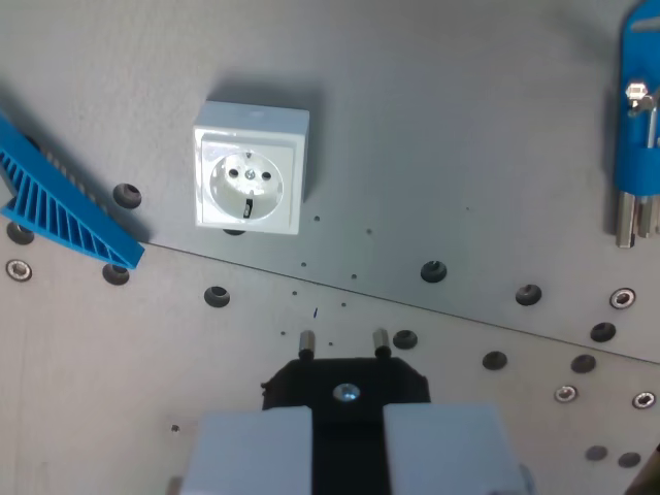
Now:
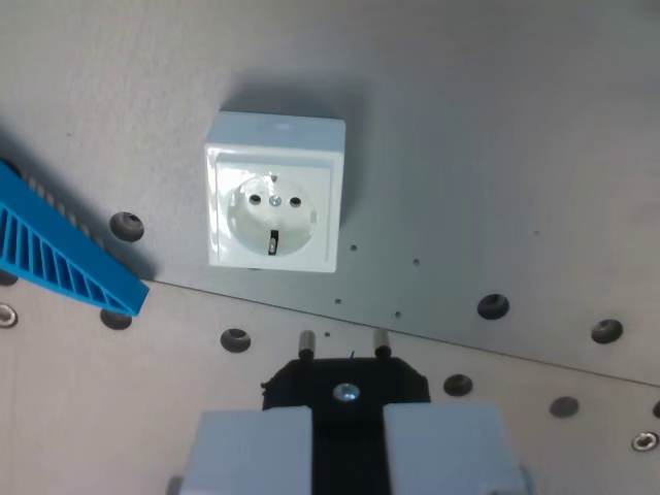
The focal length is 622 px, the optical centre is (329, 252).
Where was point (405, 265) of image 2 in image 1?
[360, 234]
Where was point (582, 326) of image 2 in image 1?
[507, 290]
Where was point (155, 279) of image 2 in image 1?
[149, 242]
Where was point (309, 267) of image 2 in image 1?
[277, 229]
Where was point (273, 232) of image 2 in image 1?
[248, 200]
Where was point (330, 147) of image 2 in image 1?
[295, 131]
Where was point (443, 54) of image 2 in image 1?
[389, 59]
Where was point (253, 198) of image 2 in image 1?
[232, 172]
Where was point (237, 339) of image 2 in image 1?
[219, 297]
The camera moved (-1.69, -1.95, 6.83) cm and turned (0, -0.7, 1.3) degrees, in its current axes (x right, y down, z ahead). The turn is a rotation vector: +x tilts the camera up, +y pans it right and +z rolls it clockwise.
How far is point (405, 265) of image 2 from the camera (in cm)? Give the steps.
Match in image 1: (360, 234)
Lens distortion: small
With the camera's turn undone = (360, 234) rotated by (0, 0.7, -1.3) degrees = (367, 233)
Disparity in x = 367 − 405 = -38 px
Pixels from centre = 367 − 329 = 38 px
Depth = (focal length × move right − pixels from centre × move ahead) ÷ disparity = (622 × (-1.69) − 38 × 6.83) ÷ (-38) = (-1051.18 − 259.54) ÷ (-38) = -1310.72 ÷ (-38) = 34.5 cm
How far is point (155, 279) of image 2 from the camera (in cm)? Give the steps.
Match in image 1: (149, 242)
Lens distortion: small
With the camera's turn undone = (149, 242) rotated by (0, 0.7, -1.3) degrees = (157, 246)
Disparity in y = 246 − 279 = -33 px
Pixels from centre = 246 − 252 = -6 px
Depth = (focal length × move down − pixels from centre × move ahead) ÷ disparity = (622 × (-1.95) − (-6) × 6.83) ÷ (-33) = (-1212.9 − (-40.98)) ÷ (-33) = -1171.92 ÷ (-33) = 35.5 cm
